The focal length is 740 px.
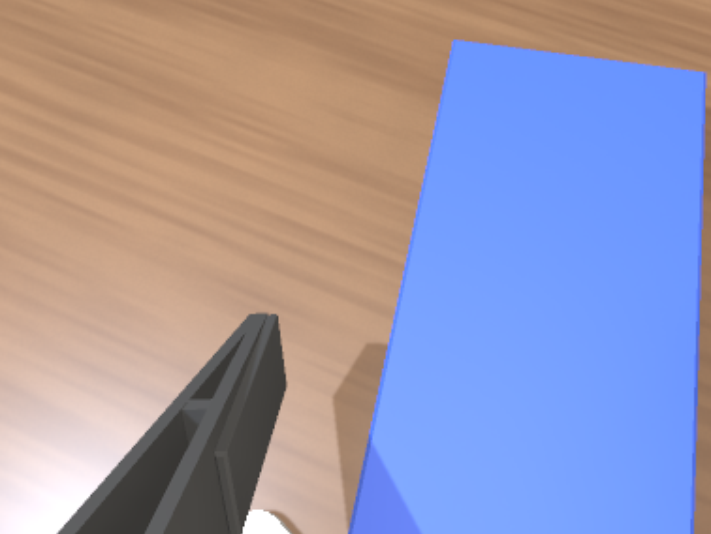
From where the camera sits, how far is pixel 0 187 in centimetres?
19.0

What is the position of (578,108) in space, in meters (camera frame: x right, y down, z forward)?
(0.048, -0.034, 0.151)

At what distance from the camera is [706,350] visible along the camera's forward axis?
0.15 metres

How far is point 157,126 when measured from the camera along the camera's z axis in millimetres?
189

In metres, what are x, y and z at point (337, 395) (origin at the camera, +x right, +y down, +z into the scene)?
(-0.003, 0.026, 0.161)

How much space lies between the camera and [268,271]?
0.565 ft

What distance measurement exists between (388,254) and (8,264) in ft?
0.28

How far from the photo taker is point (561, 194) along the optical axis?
145 millimetres

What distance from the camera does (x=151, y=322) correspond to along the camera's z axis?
6.79 inches

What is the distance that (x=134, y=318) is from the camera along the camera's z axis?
0.17 metres

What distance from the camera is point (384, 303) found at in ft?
0.54
